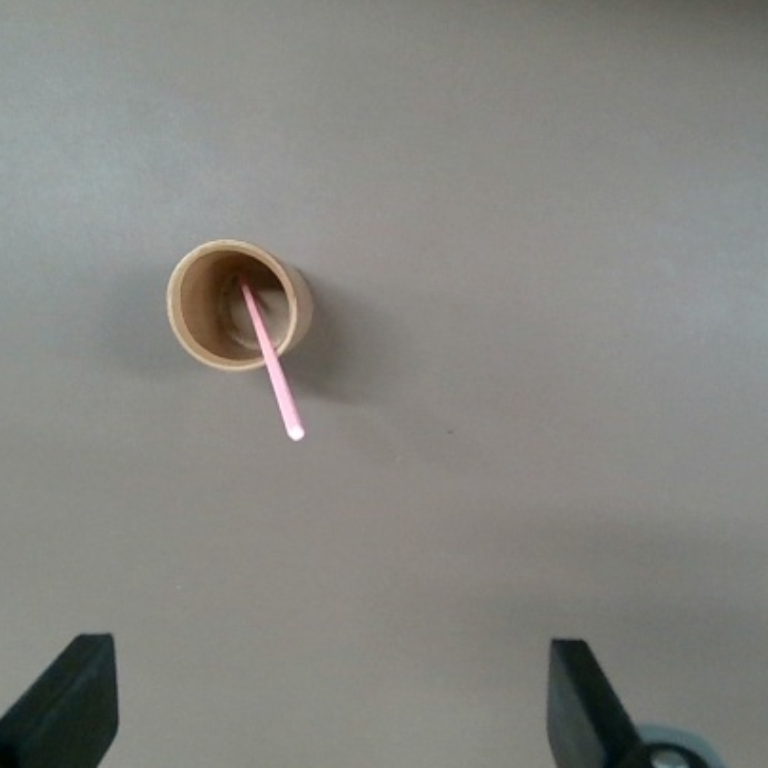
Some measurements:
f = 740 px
From the end effector fingertips to the tan cup located at [208, 314] it is 41 cm.
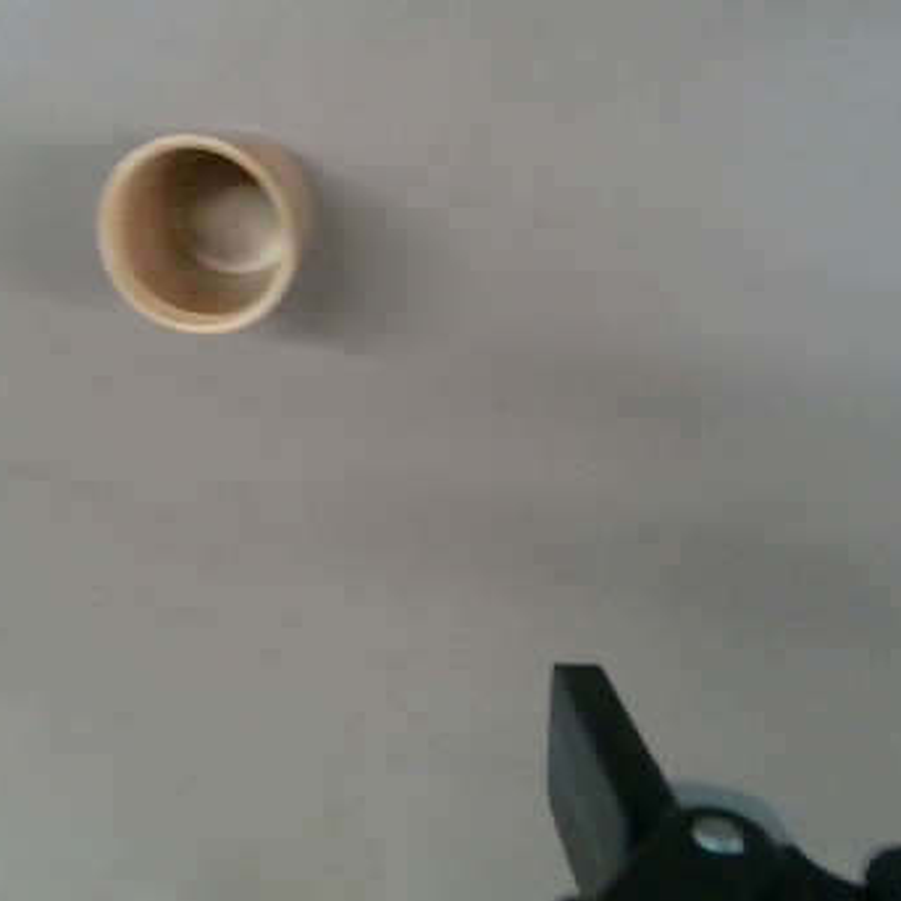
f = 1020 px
From the end effector fingertips to the tan cup located at [203, 221] it is 39 cm.
